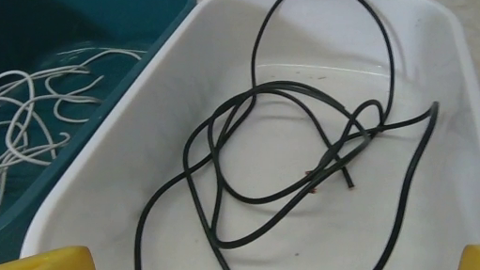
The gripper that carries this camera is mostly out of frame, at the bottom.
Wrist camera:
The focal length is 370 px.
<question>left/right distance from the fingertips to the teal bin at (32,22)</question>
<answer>Left by 20 centimeters.</answer>
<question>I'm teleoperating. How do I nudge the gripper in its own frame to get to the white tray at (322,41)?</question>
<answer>Right by 4 centimeters, then up by 1 centimeter, then forward by 21 centimeters.</answer>
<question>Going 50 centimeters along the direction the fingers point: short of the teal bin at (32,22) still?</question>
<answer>No.</answer>
